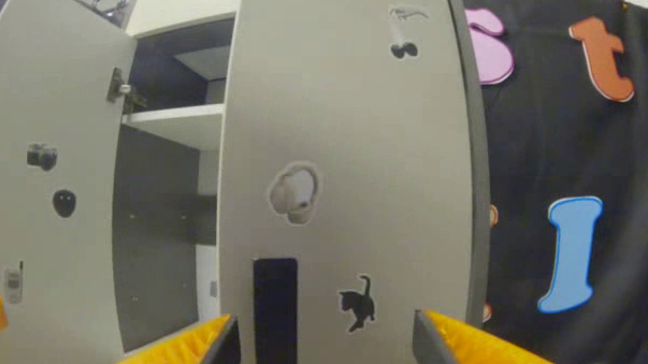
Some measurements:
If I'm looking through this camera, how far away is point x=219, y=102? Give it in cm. ~68.3 cm
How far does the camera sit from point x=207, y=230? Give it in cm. ~68.0 cm
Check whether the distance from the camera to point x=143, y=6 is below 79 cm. yes
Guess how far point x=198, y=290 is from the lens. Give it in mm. ~660 mm
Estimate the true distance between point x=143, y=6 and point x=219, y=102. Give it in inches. ~11.3 in
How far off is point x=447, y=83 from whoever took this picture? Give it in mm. ~329 mm
